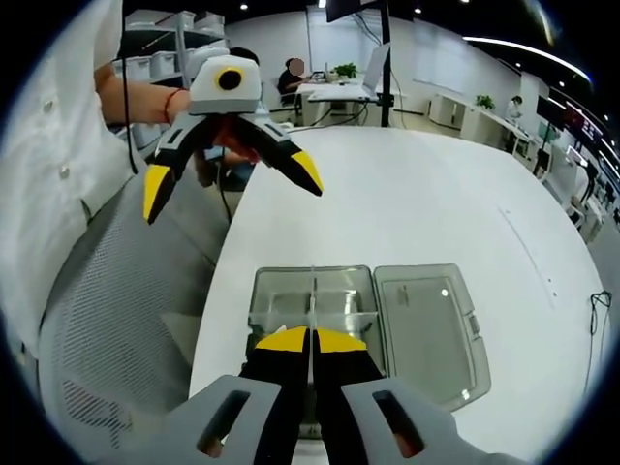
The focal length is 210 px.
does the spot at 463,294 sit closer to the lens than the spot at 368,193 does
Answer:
Yes
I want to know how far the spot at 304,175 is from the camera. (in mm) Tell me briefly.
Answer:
Roughly 187 mm.
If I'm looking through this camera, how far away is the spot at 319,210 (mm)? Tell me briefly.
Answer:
About 332 mm.
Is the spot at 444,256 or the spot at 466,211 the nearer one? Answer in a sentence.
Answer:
The spot at 444,256 is closest.
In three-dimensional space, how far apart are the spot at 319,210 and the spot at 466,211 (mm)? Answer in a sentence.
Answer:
They're about 291 mm apart.
